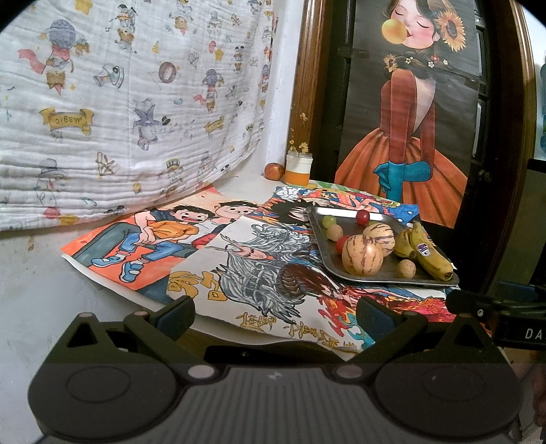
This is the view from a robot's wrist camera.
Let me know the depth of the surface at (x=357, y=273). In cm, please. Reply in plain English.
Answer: 28 cm from the camera.
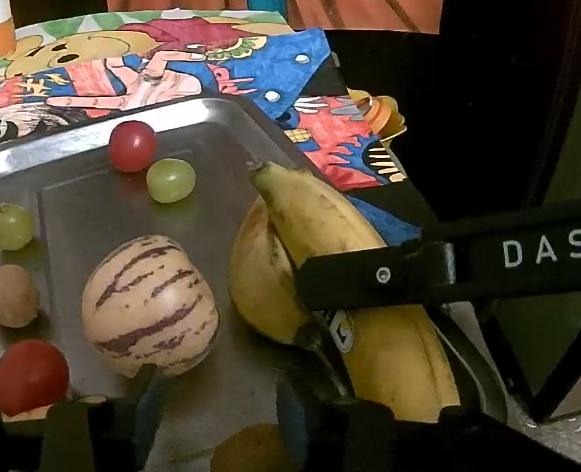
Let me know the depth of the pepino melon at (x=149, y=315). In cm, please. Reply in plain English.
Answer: 16 cm from the camera.
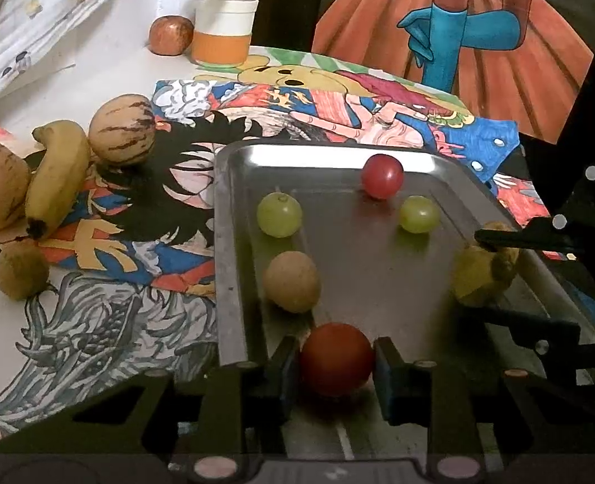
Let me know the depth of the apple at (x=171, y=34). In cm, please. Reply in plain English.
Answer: 50 cm from the camera.
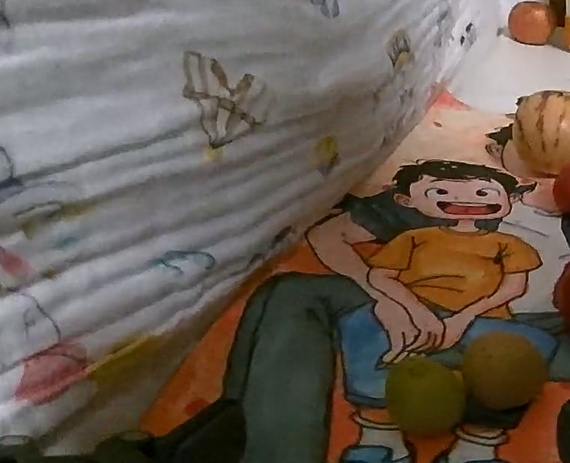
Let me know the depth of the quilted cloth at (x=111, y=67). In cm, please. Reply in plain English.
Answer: 13 cm from the camera.
